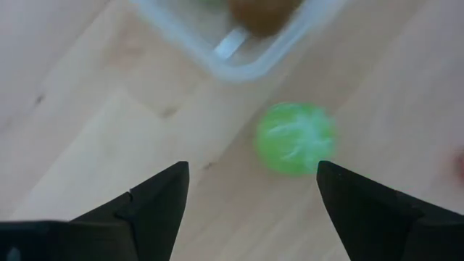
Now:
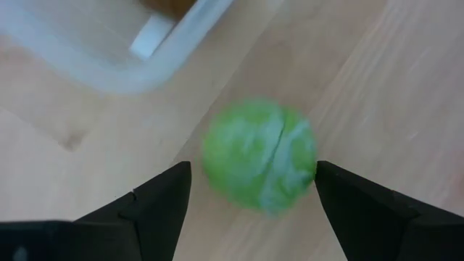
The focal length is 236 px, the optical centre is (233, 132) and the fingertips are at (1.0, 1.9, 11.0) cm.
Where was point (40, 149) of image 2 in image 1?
[144, 118]
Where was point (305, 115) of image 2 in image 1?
[334, 110]
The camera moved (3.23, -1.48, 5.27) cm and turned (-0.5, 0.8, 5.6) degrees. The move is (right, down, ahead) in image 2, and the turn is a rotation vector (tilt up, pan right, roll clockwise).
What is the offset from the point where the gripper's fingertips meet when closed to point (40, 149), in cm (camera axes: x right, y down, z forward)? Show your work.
Same point in image 1: (144, 118)
Lens distortion: small
Without the rotation = (144, 118) rotated by (0.5, -0.8, -5.6) degrees = (139, 125)
Disparity in x = 139 − 40 = 99 px
Pixels from centre = 139 − 233 = -94 px
Depth = (focal length × move right − pixels from centre × move ahead) ÷ disparity = (236 × 3.23 − (-94) × 5.27) ÷ 99 = (762.28 − (-495.38)) ÷ 99 = 1257.66 ÷ 99 = 12.7 cm
Right of the camera ≈ -10.6 cm
Down from the camera ≈ 0.9 cm
Offset = (right, down, depth) − fingertips = (-10.6, 0.9, 12.7) − (1.0, 1.9, 11.0) = (-11.6, -1.0, 1.7) cm
Between the fingers? no
